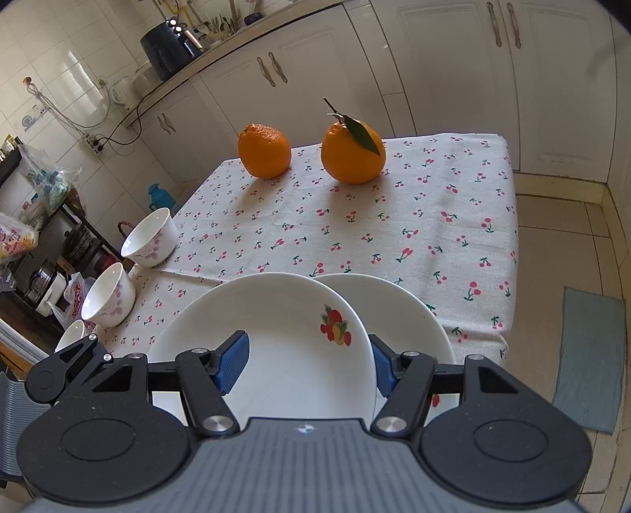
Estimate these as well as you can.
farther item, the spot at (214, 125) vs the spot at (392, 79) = the spot at (214, 125)
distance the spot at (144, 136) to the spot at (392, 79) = 62.4 inches
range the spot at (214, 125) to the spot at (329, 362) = 57.9 inches
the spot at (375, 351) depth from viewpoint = 4.7 inches
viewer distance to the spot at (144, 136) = 62.3 inches
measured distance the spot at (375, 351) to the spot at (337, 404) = 1.4 inches
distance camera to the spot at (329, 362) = 5.6 inches
